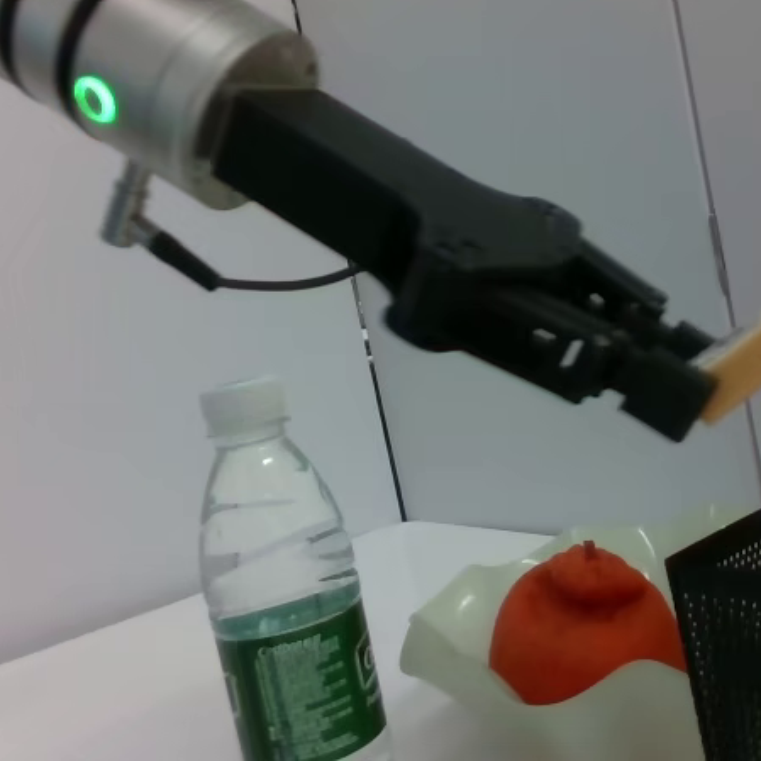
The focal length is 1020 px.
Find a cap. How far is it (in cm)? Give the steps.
Location: (246, 405)
Endpoints: (204, 414), (286, 398)
Apparent size = √((286 - 204)² + (414 - 398)²) = 84 px
Actual size ≈ 3.2 cm
Distance from the camera = focal length · actual size / apparent size = 1020 · 3.2 / 84 = 38.9 cm
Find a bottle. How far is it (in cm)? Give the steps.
Location: (275, 549)
Endpoints: (206, 593), (354, 563)
Apparent size = √((354 - 206)² + (593 - 563)²) = 151 px
Actual size ≈ 5.8 cm
Distance from the camera = focal length · actual size / apparent size = 1020 · 5.8 / 151 = 39.2 cm
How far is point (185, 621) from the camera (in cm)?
74.9
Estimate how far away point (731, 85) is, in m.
0.582
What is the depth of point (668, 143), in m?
0.623
